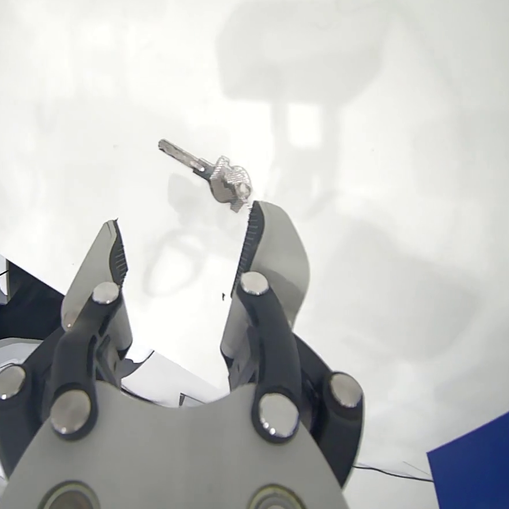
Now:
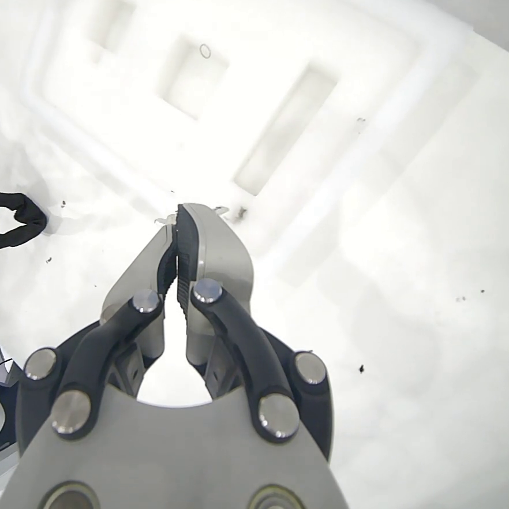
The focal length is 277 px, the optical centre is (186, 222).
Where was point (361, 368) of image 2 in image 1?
out of view
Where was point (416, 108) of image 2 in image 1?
out of view
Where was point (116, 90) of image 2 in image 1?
out of view
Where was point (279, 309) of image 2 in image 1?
out of view
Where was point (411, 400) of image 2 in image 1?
out of view
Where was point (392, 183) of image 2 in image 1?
out of view
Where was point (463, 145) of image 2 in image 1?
out of view
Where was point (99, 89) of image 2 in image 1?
out of view
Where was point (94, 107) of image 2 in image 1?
out of view
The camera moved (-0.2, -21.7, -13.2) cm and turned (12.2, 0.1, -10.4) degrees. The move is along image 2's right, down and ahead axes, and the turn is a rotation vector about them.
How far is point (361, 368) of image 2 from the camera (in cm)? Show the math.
Match in image 1: out of view, so can't triangulate
Depth by eye ≈ 22.6 cm
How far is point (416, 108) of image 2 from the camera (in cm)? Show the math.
Match in image 1: out of view, so can't triangulate
Depth by eye ≈ 18.4 cm
